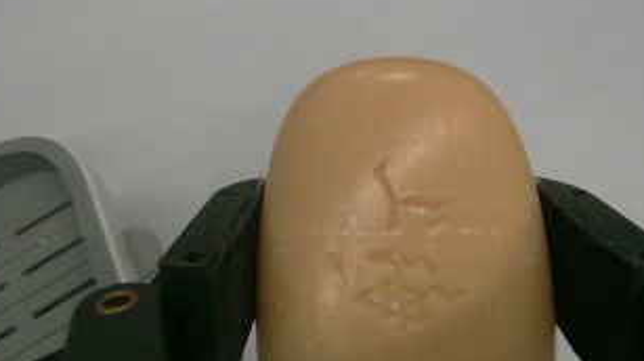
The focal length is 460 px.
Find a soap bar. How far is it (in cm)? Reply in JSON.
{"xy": [405, 338], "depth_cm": 7.2}
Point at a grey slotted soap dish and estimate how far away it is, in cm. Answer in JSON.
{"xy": [15, 242], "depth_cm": 15.8}
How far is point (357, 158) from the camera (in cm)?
8.3
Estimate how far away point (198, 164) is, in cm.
22.2
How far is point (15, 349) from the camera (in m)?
0.143
